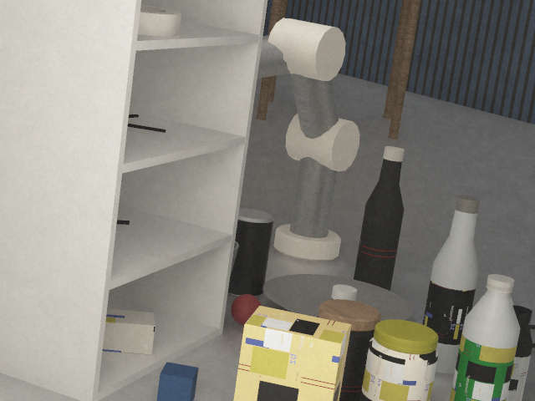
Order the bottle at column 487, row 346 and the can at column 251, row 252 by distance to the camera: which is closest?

bottle

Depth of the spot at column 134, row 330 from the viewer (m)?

1.39

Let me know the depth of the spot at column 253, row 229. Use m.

1.67

